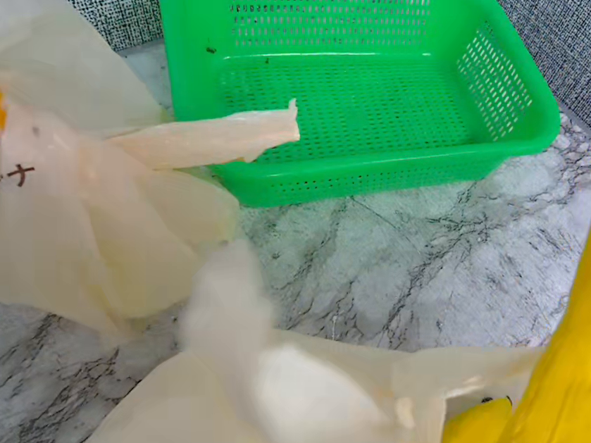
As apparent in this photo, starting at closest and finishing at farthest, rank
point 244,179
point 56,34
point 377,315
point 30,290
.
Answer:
point 30,290 → point 56,34 → point 244,179 → point 377,315

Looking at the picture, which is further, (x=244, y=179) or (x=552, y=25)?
(x=552, y=25)

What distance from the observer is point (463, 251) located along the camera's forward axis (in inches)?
18.29

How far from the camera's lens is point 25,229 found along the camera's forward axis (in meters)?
0.256

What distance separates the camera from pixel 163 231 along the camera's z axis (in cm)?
28.6

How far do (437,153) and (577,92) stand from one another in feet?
1.269

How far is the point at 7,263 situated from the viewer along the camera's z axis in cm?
26.7

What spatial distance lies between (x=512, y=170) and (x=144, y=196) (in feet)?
1.395

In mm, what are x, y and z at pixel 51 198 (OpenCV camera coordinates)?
(-111, -10, 249)

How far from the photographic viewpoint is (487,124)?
1.737ft

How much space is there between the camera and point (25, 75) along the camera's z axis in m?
0.275

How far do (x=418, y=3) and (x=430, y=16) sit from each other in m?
0.024

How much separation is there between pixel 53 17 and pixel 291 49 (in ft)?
0.988

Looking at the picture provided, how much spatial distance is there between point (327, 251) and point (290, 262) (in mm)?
37

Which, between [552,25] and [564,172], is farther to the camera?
[552,25]

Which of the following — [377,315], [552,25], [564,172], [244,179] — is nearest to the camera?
[244,179]

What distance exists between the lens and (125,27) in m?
0.574

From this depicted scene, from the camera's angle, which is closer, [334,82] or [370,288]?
[370,288]

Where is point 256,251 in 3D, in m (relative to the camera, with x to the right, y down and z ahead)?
(-0.031, 0.026, 0.443)

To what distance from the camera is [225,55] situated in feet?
1.802

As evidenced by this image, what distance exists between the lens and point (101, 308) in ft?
0.985

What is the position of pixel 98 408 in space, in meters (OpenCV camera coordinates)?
(-0.135, 0.125, 0.371)

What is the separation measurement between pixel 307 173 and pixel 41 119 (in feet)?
0.631
